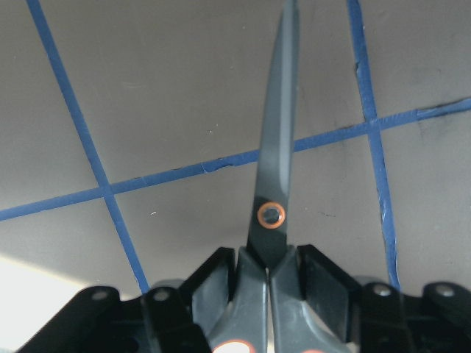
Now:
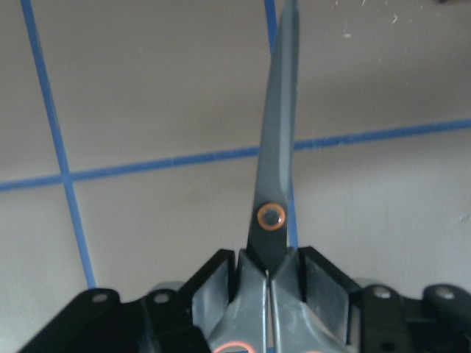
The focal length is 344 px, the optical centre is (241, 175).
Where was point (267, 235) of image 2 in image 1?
moved
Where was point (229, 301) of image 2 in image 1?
moved
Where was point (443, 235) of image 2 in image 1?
out of view
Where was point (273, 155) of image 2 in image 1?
moved
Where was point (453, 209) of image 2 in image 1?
out of view
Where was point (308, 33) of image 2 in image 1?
out of view
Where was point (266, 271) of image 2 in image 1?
moved
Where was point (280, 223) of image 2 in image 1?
moved
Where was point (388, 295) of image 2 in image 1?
on the gripper
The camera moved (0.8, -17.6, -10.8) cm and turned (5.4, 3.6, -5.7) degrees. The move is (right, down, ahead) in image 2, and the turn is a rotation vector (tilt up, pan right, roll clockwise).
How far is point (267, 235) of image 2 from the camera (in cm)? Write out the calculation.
In image 1: it moved, so can't triangulate
Depth ≈ 14.3 cm
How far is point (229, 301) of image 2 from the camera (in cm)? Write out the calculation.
In image 1: it moved, so can't triangulate
Depth ≈ 14.2 cm
